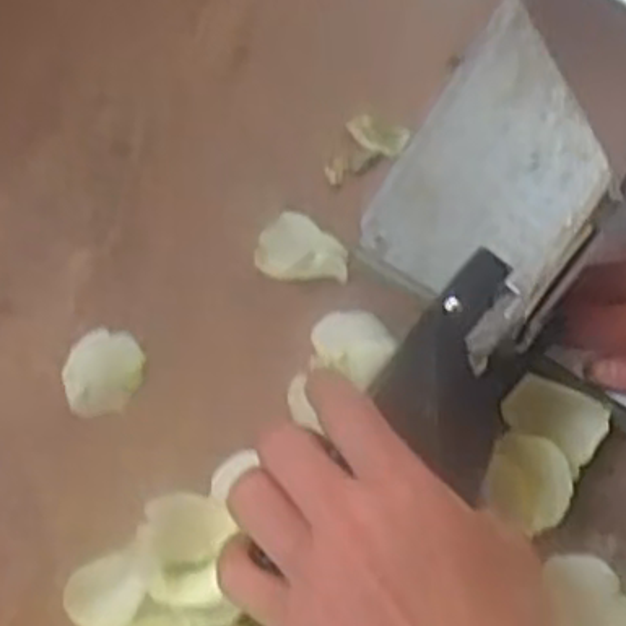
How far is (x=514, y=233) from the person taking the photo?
48.7 centimetres

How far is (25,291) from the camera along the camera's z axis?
0.50 meters

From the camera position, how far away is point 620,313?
46.1 cm

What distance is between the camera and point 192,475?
47.8 cm

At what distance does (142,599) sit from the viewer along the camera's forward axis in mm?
433

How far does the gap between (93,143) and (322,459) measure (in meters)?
0.21

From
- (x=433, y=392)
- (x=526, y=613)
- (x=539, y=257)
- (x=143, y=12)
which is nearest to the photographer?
(x=526, y=613)

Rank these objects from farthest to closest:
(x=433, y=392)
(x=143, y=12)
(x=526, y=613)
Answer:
(x=143, y=12) > (x=433, y=392) > (x=526, y=613)

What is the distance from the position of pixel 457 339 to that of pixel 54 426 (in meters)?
0.18

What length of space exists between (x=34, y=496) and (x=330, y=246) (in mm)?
175

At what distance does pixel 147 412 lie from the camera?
47.9cm

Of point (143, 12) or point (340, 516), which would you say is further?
point (143, 12)

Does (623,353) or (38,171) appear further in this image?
(38,171)

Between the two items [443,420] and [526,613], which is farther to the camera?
[443,420]

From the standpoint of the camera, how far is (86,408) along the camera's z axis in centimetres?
47.8

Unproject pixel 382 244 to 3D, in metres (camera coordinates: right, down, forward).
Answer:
(0.032, -0.031, 0.484)

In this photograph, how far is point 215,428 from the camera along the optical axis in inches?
19.02

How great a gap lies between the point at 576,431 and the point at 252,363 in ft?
0.48

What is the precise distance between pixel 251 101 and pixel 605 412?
0.22 meters

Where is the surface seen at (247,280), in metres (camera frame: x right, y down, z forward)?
(-0.031, -0.015, 0.500)

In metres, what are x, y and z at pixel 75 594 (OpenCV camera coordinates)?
(-0.101, 0.119, 0.452)

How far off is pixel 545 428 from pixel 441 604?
128 mm

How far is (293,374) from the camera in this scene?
1.621ft
